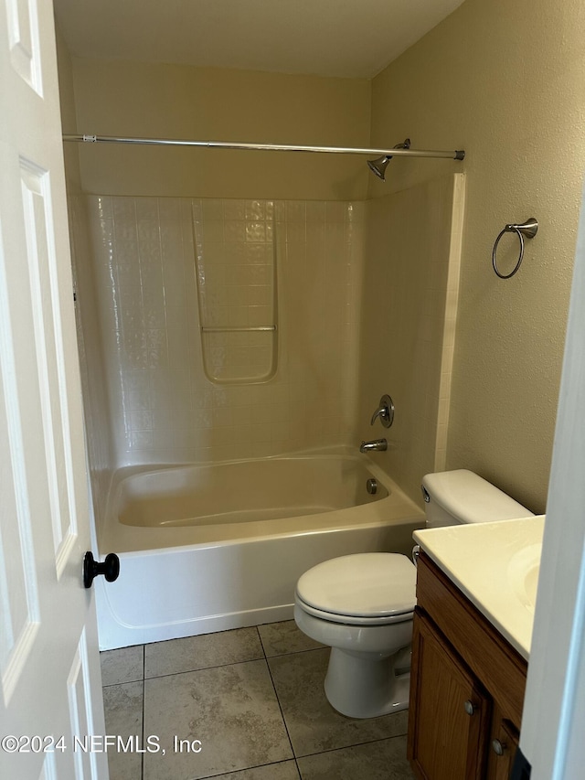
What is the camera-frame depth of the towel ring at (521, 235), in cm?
166.3
